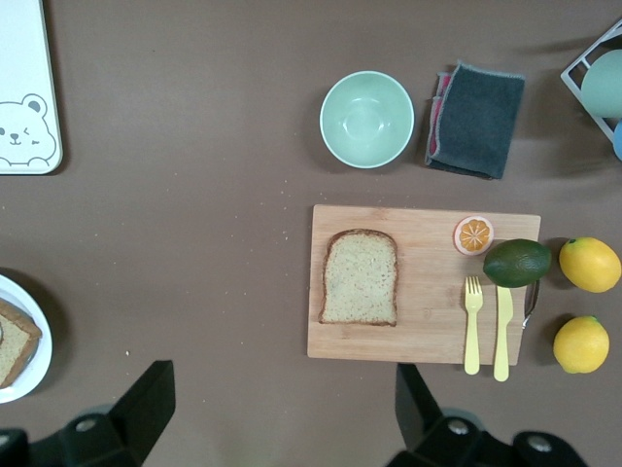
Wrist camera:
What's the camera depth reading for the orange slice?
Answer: 538 mm
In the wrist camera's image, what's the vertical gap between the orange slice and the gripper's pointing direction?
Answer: up: 18 mm
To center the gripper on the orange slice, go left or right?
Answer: right
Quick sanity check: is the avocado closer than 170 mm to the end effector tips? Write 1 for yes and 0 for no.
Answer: 0
